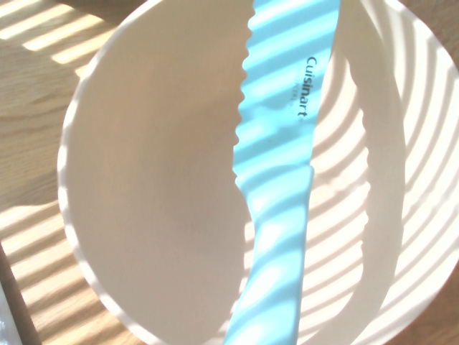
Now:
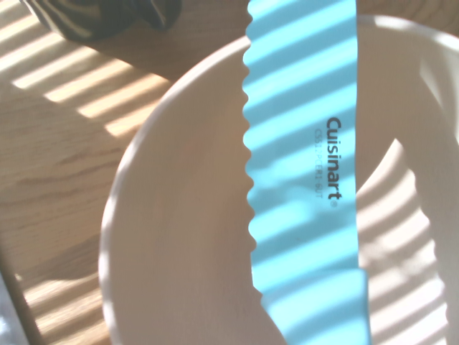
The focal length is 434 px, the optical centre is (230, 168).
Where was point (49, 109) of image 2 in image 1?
[26, 56]
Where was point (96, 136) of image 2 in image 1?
[67, 79]
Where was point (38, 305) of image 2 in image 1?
[4, 229]
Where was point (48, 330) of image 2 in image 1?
[13, 252]
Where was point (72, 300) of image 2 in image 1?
[37, 223]
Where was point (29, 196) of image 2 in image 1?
[3, 130]
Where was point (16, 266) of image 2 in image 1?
out of view
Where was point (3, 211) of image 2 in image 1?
out of view
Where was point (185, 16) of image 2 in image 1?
out of view
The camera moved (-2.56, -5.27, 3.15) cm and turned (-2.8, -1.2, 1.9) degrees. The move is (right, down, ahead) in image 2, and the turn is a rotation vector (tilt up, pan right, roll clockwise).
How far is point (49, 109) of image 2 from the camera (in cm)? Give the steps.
Same point in image 1: (26, 56)
Lens distortion: small
Corrected for the turn = (26, 56) rotated by (2.8, 1.2, -1.9) degrees = (30, 41)
Disparity in y = 41 - 109 = -68 px
Pixels from centre = 41 - 168 = -127 px
Depth = (focal length * move down - pixels from centre * move ahead) / disparity = (434 * (-5.27) - (-127) * 3.15) / (-68) = (-2287.18 - (-400.05)) / (-68) = -1887.13 / (-68) = 27.8 cm
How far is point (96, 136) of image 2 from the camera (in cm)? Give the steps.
Same point in image 1: (67, 79)
Lens distortion: small
Corrected for the turn = (67, 79) rotated by (2.8, 1.2, -1.9) degrees = (72, 63)
Disparity in y = 63 - 136 = -73 px
Pixels from centre = 63 - 168 = -105 px
Depth = (focal length * move down - pixels from centre * move ahead) / disparity = (434 * (-5.27) - (-105) * 3.15) / (-73) = (-2287.18 - (-330.75)) / (-73) = -1956.43 / (-73) = 26.8 cm
